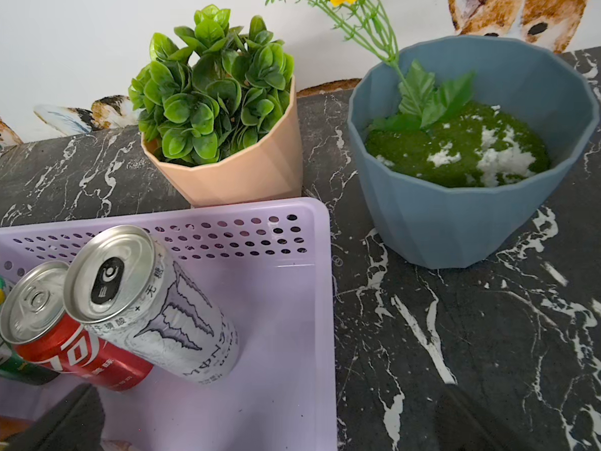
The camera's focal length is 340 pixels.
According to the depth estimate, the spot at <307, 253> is 31 centimetres from the camera.
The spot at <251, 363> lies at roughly 28 centimetres from the camera.
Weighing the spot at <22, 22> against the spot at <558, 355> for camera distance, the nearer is the spot at <558, 355>.
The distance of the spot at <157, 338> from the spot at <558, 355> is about 27 centimetres.
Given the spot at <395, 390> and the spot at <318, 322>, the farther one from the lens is the spot at <395, 390>.
